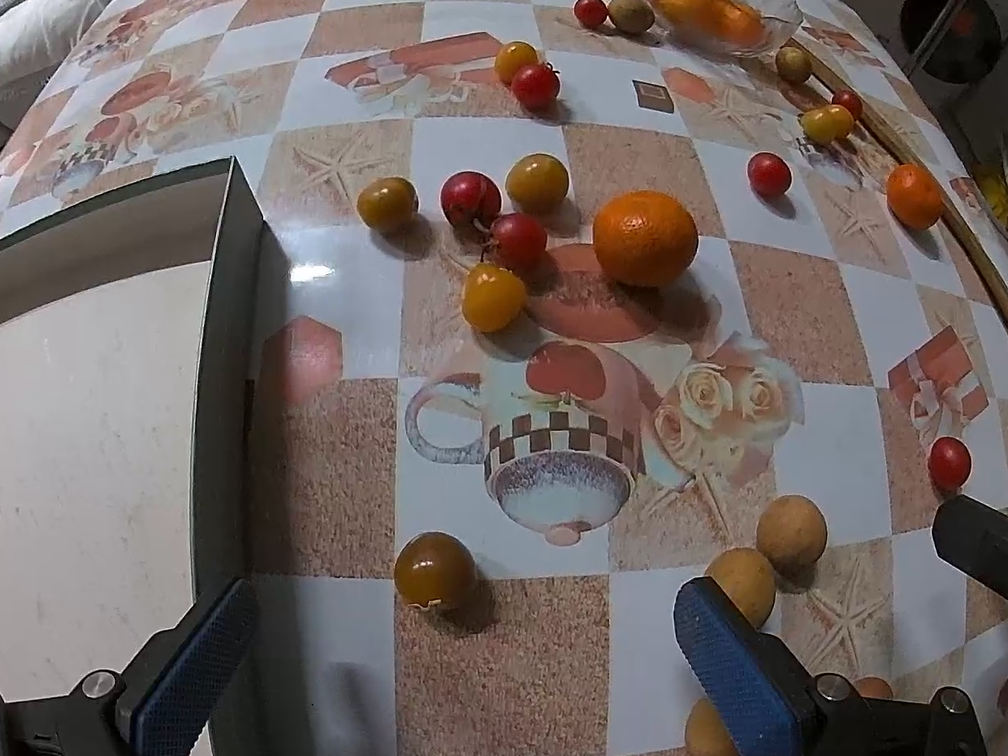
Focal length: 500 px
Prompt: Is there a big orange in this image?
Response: Yes

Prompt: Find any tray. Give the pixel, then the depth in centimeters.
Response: <231, 399>, 14.7 centimeters

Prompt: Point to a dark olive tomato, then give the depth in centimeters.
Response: <434, 570>, 12.9 centimeters

